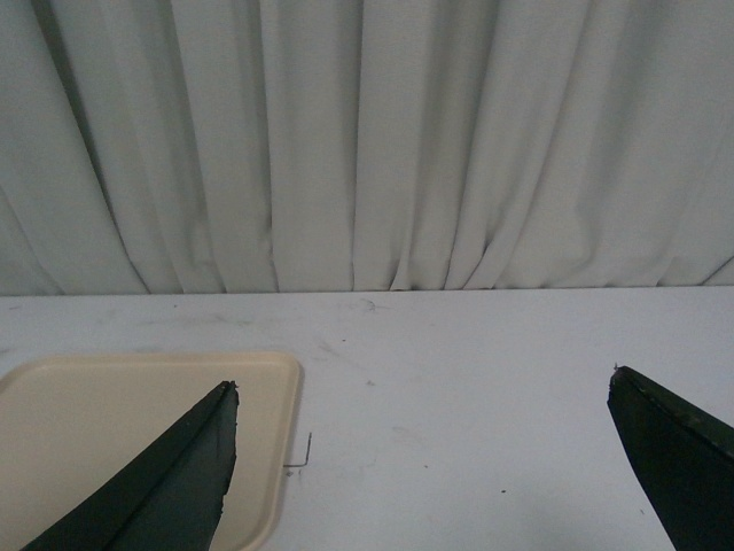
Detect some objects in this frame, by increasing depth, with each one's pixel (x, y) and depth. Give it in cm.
beige plastic tray: [69, 424]; 43.0 cm
white curtain: [174, 146]; 48.6 cm

